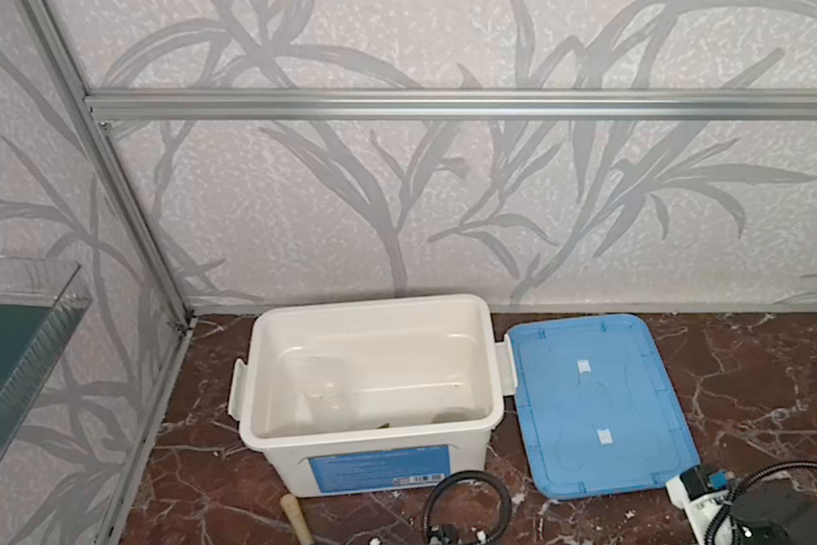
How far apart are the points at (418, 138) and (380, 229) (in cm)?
18.0
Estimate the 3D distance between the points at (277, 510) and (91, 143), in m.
0.571
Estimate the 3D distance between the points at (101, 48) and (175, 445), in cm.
55.0
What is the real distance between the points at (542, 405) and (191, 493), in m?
0.531
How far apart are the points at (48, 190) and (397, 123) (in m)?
0.467
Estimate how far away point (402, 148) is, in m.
1.048
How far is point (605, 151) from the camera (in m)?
1.055
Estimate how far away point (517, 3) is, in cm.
89.2
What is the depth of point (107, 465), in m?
1.061
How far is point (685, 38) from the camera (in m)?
0.927
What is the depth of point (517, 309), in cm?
126.1
